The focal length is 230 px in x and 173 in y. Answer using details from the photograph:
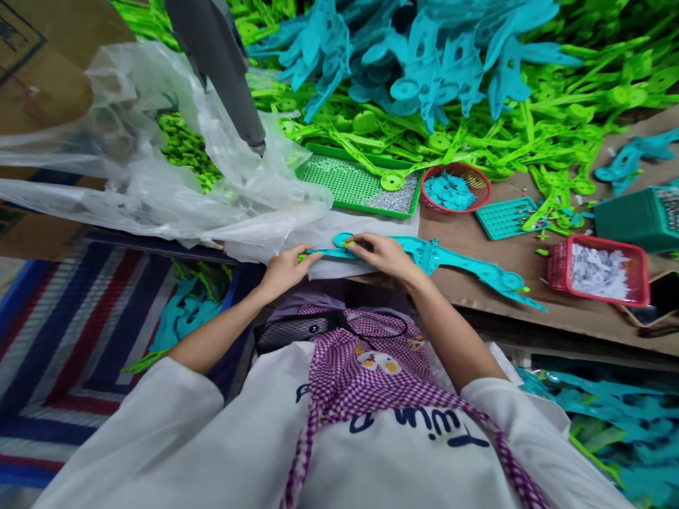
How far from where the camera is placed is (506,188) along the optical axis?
489mm

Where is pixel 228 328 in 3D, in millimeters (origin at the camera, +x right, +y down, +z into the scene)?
(-159, 141, 321)

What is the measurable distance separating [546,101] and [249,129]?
0.616 meters

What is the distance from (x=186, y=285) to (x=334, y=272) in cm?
87.4

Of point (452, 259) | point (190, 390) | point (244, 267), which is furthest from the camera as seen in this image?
point (244, 267)

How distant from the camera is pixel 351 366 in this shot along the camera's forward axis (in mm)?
279

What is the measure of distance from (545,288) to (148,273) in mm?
1475

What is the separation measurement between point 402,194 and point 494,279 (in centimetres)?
27.5

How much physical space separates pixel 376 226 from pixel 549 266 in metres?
0.354

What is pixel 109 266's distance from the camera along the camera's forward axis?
87.6cm

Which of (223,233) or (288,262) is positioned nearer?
(223,233)

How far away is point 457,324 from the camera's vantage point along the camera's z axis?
332 mm

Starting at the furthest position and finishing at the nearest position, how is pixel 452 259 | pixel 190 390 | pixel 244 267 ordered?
pixel 244 267 → pixel 452 259 → pixel 190 390

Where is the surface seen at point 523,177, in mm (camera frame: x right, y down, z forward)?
(399, -223, 494)

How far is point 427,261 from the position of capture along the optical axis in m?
0.419

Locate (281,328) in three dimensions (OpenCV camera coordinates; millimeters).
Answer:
(-120, 204, 469)

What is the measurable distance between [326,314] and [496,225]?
0.427 meters

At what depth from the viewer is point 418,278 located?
342mm

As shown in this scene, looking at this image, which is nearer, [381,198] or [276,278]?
[276,278]

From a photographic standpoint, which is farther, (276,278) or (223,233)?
(276,278)

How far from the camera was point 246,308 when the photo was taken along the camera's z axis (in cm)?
32.7

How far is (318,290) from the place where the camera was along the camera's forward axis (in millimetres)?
512

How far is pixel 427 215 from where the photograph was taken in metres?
0.455
